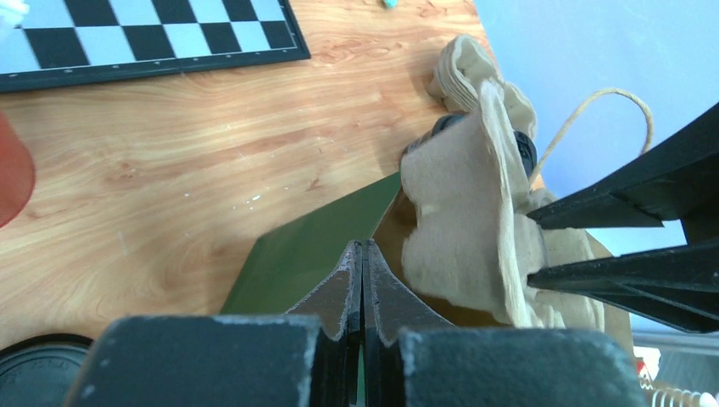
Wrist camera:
Pixel <443, 80> sits 55.1 centimetres from the camera.
From the viewpoint of this photo, pixel <298, 92> is 46.2 centimetres away.
Comparing pixel <688, 58> with pixel <641, 330>, the object at greater depth is pixel <641, 330>.
Ranking pixel <617, 45> and pixel <36, 52> by depth, the farther comes out as pixel <617, 45>.
Pixel <676, 65> lies at roughly 58.7 centimetres from the camera.
The vector from pixel <298, 92> to pixel <676, 65> has a length of 60.6 centimetres.
